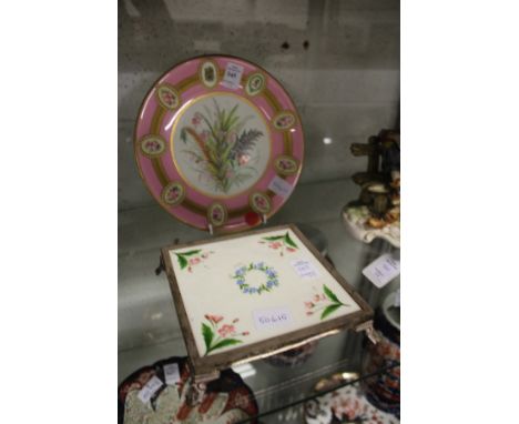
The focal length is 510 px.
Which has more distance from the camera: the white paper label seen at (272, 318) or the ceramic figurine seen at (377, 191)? The ceramic figurine
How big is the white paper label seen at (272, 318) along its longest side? 1.6 inches
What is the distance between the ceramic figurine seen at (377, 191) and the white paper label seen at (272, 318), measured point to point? 10.9 inches
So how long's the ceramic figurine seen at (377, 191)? 6.3 inches
